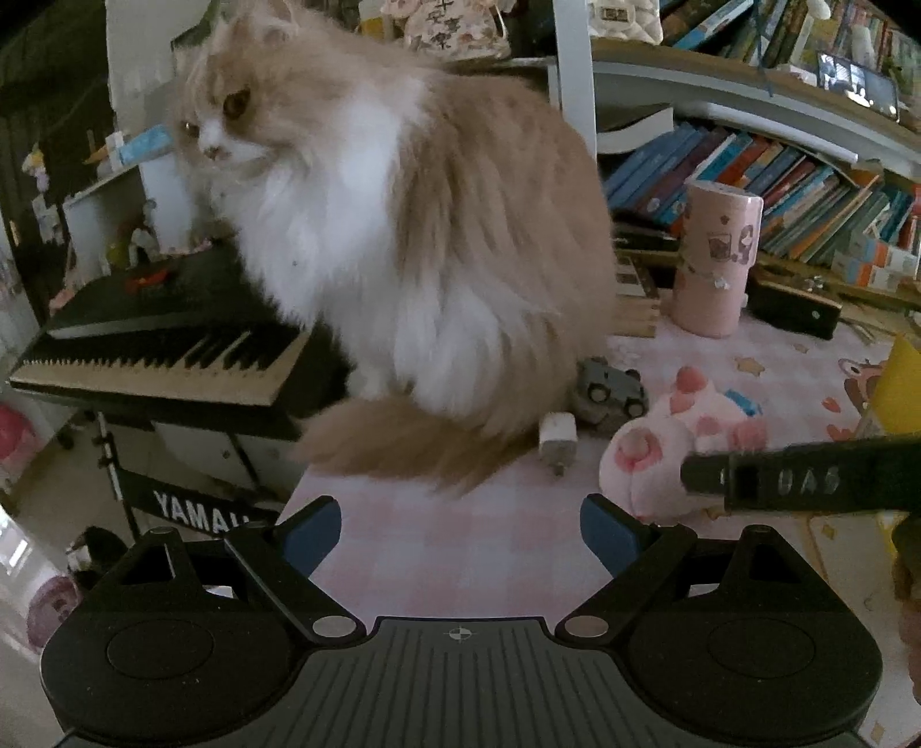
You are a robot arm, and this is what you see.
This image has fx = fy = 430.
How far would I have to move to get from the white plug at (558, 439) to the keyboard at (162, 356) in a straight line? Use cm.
49.8 cm
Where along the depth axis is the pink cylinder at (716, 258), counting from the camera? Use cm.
36.4 cm
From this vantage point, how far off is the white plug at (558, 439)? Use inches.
10.9 in
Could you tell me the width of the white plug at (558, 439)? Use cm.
2.6 cm
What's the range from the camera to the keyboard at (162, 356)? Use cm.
46.3 cm
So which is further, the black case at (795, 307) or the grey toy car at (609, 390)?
the black case
